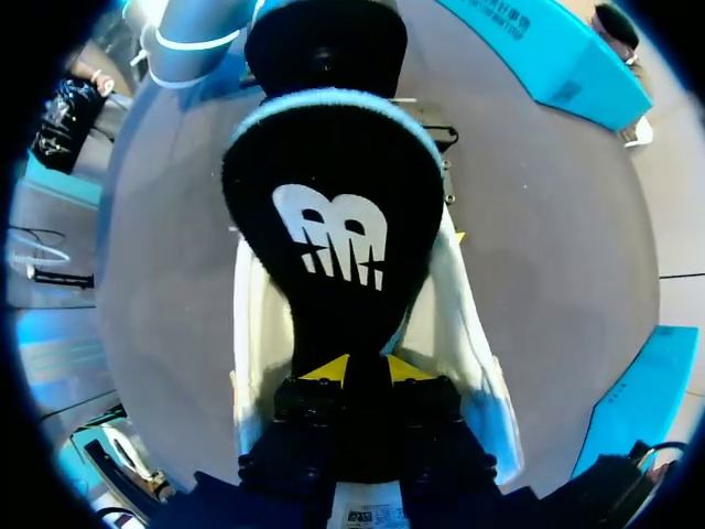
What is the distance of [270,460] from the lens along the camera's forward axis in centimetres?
4.6

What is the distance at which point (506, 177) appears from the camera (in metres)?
0.17

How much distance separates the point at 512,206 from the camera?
0.16m

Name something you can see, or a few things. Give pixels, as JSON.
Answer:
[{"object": "black insole", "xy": [331, 220]}]

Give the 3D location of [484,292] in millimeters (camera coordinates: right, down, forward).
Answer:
(88, 16, 159)

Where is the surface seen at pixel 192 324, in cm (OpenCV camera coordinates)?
(-14.9, 4.5, 15.2)

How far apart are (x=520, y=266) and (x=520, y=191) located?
68mm

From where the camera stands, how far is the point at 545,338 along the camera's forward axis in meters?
0.16

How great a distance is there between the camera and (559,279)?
0.16 metres

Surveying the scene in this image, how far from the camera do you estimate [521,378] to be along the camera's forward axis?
0.16 meters

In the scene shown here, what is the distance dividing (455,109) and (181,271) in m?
0.29

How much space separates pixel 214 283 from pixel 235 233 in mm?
44

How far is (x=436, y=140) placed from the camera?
10.6 centimetres

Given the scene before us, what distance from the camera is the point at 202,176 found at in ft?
0.52

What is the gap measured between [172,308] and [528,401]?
13.39 inches
